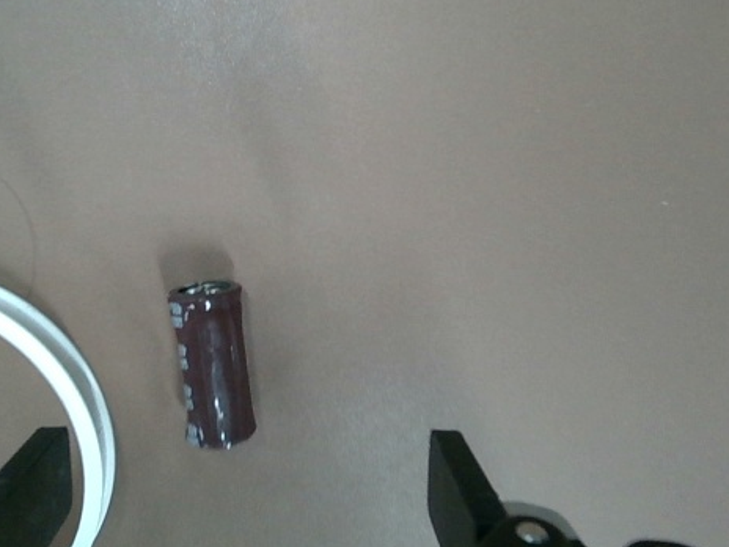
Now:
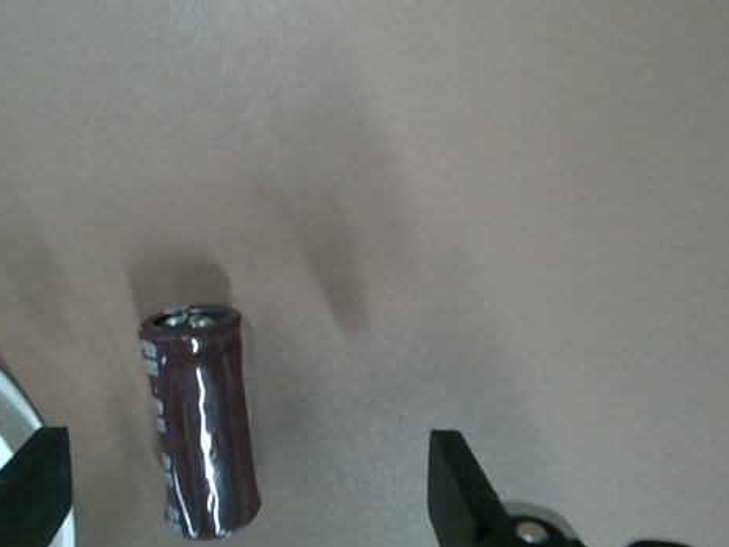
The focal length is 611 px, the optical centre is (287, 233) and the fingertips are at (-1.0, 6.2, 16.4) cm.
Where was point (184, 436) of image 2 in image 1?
[201, 373]
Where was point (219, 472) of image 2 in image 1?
[225, 402]
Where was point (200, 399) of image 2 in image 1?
[212, 346]
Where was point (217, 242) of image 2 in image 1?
[223, 234]
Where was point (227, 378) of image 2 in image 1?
[231, 331]
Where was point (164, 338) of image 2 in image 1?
[186, 301]
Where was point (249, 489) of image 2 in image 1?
[247, 415]
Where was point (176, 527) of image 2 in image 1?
[194, 440]
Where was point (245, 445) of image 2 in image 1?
[245, 383]
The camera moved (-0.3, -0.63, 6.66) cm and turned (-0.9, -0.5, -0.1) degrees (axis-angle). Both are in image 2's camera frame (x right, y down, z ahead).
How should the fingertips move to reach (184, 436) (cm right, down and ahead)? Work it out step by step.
In image 1: (201, 373)
Lens distortion: small
With the camera's turn undone = (201, 373) rotated by (0.9, 0.5, 0.1) degrees = (206, 363)
Parallax in y = 363 - 436 = -73 px
Pixels from centre = 363 - 233 = 130 px
Depth = (focal length * move down - pixels from centre * move ahead) / parallax = (611 * (-0.63) - 130 * 6.66) / (-73) = (-384.93 - 865.8) / (-73) = -1250.73 / (-73) = 17.1 cm
Right of the camera = (x - centre x) * depth / focal length = (184 - 287) * 17.1 / 611 = -2.9 cm
Down from the camera = (y - centre y) * depth / focal length = (436 - 233) * 17.1 / 611 = 5.7 cm
From the fingertips = (right, down, depth) - fingertips = (-2.9, 5.7, 17.1) - (-1.0, 6.2, 16.4) = (-1.9, -0.5, 0.7) cm
Between the fingers? maybe
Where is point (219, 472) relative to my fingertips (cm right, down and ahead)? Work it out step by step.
In image 1: (225, 402)
Lens distortion: small
With the camera's turn undone = (225, 402) rotated by (0.9, 0.5, 0.1) degrees = (230, 391)
Parallax in y = 391 - 472 = -81 px
Pixels from centre = 391 - 233 = 158 px
Depth = (focal length * move down - pixels from centre * move ahead) / parallax = (611 * (-0.63) - 158 * 6.66) / (-81) = (-384.93 - 1052.28) / (-81) = -1437.21 / (-81) = 17.7 cm
Right of the camera = (x - centre x) * depth / focal length = (219 - 287) * 17.7 / 611 = -2.0 cm
Down from the camera = (y - centre y) * depth / focal length = (472 - 233) * 17.7 / 611 = 6.9 cm
From the fingertips = (right, down, depth) - fingertips = (-2.0, 6.9, 17.7) - (-1.0, 6.2, 16.4) = (-1.0, 0.7, 1.3) cm
Between the fingers? maybe
